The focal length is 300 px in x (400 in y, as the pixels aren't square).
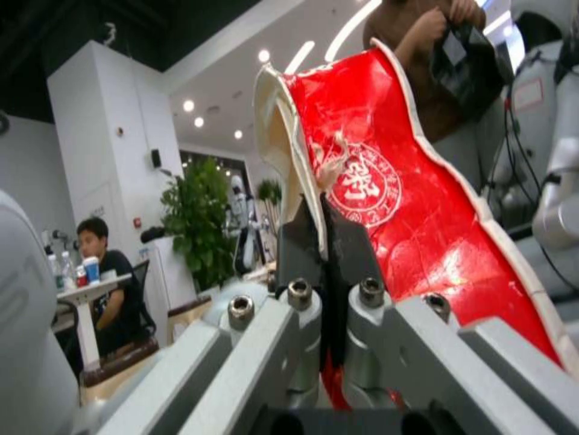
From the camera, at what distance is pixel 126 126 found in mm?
3350

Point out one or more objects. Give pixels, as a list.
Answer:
- packet (410,211)

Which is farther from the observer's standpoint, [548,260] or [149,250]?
[149,250]

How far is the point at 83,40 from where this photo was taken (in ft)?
10.67

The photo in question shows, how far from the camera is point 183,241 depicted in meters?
3.18

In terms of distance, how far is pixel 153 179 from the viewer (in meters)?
3.46

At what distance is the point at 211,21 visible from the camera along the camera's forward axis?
3904 millimetres

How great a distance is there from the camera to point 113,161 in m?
3.11

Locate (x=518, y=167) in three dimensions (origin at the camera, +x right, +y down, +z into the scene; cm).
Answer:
(76.5, -12.6, 97.6)

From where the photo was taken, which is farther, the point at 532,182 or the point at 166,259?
the point at 166,259

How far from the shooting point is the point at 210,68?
4.07 m

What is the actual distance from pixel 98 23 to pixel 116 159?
128.1 centimetres

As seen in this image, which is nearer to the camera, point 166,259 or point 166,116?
point 166,259

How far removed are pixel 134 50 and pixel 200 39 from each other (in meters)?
0.83

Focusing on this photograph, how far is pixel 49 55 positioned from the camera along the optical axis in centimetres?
343.5

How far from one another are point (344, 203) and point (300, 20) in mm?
4367

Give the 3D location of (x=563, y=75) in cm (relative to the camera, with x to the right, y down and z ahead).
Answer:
(73.0, -28.5, 78.2)

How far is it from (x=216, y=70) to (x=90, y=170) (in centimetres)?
190.0
